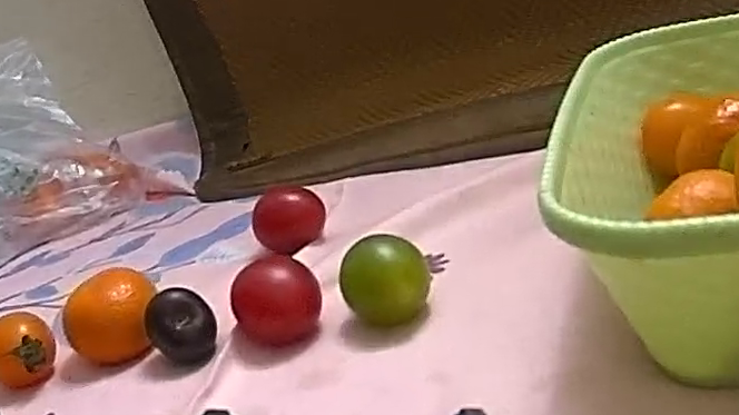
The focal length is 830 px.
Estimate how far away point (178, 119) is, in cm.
54.7
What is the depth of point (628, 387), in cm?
20.0
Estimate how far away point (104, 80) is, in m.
0.551
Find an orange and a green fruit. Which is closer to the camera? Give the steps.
Orange: at (101, 315), depth ~ 29.5 cm
Green fruit: at (386, 279), depth ~ 26.0 cm
Depths: 26.0 < 29.5
Closer: green fruit
